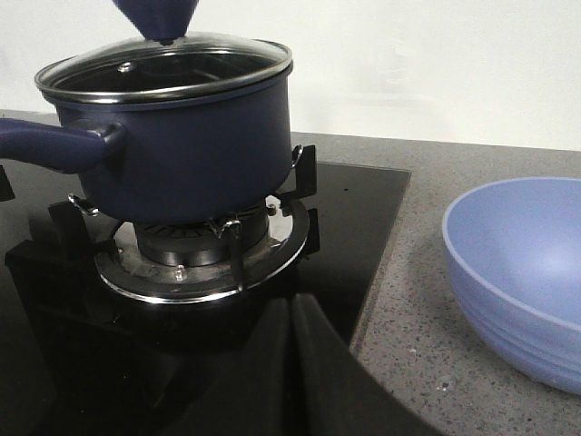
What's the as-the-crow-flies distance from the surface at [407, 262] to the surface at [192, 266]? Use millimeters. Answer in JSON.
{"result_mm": 164}

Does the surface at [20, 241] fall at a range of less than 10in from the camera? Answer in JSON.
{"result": false}

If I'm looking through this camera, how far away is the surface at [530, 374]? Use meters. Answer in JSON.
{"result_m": 0.228}

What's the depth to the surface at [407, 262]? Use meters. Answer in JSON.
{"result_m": 0.346}

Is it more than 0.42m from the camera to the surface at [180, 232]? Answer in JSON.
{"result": false}

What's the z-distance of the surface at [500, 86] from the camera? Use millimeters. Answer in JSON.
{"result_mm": 512}

